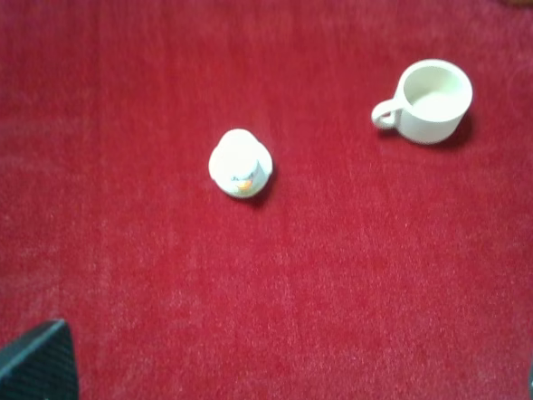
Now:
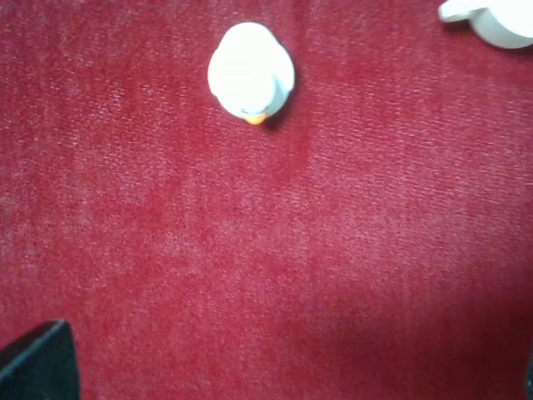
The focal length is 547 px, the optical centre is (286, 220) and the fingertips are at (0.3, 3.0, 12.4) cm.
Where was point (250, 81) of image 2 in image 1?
[239, 156]
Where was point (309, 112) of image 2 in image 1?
[286, 194]
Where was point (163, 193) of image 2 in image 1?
[171, 258]
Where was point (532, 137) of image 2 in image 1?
[461, 203]
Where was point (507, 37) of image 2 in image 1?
[422, 128]
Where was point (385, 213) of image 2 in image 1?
[354, 265]
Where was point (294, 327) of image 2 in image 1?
[285, 369]
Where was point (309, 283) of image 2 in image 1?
[296, 327]
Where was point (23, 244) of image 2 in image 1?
[49, 306]
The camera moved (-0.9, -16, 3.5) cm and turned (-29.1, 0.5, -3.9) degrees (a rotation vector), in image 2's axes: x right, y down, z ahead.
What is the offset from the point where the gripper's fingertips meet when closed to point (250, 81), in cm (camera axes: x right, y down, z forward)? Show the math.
Match in image 1: (239, 156)
Lens distortion: small
Without the rotation = (239, 156) rotated by (29.1, -0.5, 3.9) degrees = (239, -179)
Disparity in y = -179 - 81 = -260 px
Pixels from centre = -179 - 220 = -399 px
Depth = (focal length * move down - pixels from centre * move ahead) / disparity = (547 * (-16) - (-399) * 3.5) / (-260) = (-8752 - (-1396.5)) / (-260) = -7355.5 / (-260) = 28.3 cm
Right of the camera = (x - centre x) * depth / focal length = (250 - 286) * 28.3 / 547 = -1.9 cm
Down from the camera = (y - centre y) * depth / focal length = (81 - 220) * 28.3 / 547 = -7.2 cm
Offset = (right, down, depth) - fingertips = (-1.9, -7.2, 28.3) - (0.3, 3.0, 12.4) = (-2.2, -10.2, 15.9) cm
Between the fingers? no
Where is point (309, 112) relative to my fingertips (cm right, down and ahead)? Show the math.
Match in image 1: (286, 194)
Lens distortion: small
Without the rotation = (286, 194) rotated by (29.1, -0.5, 3.9) degrees = (294, -119)
Disparity in y = -119 - 112 = -231 px
Pixels from centre = -119 - 220 = -339 px
Depth = (focal length * move down - pixels from centre * move ahead) / disparity = (547 * (-16) - (-339) * 3.5) / (-231) = (-8752 - (-1186.5)) / (-231) = -7565.5 / (-231) = 32.8 cm
Right of the camera = (x - centre x) * depth / focal length = (309 - 286) * 32.8 / 547 = 1.4 cm
Down from the camera = (y - centre y) * depth / focal length = (112 - 220) * 32.8 / 547 = -6.5 cm
Offset = (right, down, depth) - fingertips = (1.4, -6.5, 32.8) - (0.3, 3.0, 12.4) = (1.1, -9.5, 20.4) cm
Between the fingers? no
